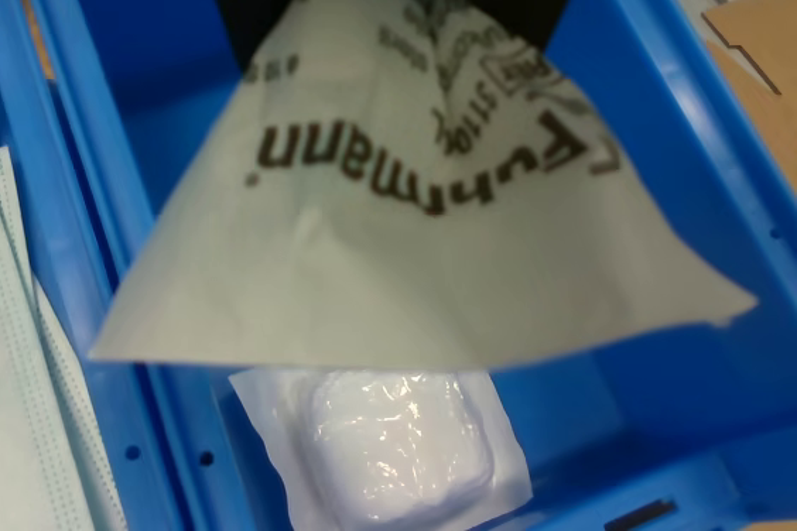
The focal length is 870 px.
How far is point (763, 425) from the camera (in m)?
0.225
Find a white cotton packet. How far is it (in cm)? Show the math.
Location: (375, 452)
Endpoints: (267, 449), (520, 449)
Size in the image = 520 - 267 = 253 px
Real size ≈ 8.2 cm
Distance = focal length × real size / size in the image = 870 × 8.2 / 253 = 28.2 cm
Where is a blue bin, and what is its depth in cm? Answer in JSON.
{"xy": [666, 428], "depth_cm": 27.4}
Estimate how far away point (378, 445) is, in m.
0.265
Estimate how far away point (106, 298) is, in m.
0.184
